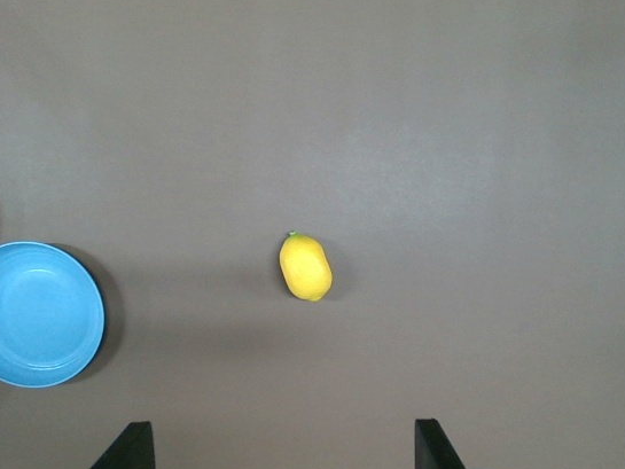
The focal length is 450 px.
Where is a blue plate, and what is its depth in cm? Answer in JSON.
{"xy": [30, 314], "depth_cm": 59.2}
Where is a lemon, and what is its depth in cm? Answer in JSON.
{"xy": [305, 267], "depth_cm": 54.0}
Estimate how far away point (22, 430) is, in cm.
62.1
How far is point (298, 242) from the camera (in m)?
0.550
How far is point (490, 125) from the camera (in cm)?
57.6
